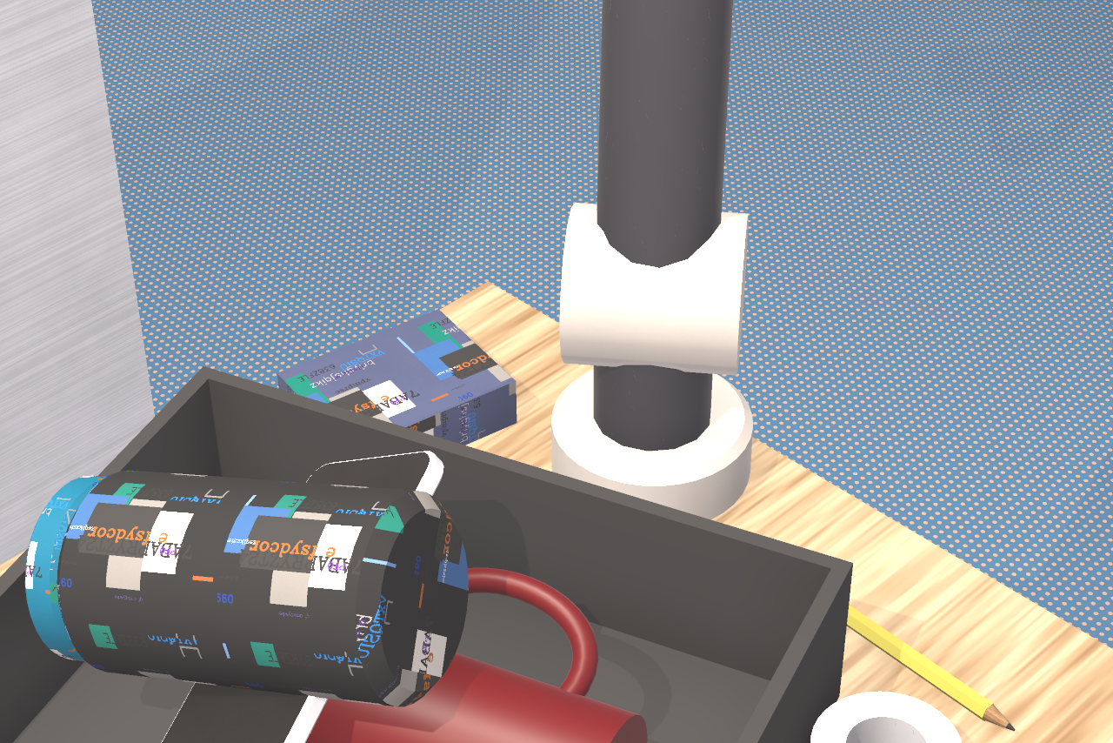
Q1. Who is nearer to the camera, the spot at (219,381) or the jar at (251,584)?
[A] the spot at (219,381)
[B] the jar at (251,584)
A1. [B]

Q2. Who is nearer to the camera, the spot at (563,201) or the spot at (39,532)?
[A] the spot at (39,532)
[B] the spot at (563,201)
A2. [A]

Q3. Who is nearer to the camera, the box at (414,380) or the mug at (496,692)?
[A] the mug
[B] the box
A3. [A]

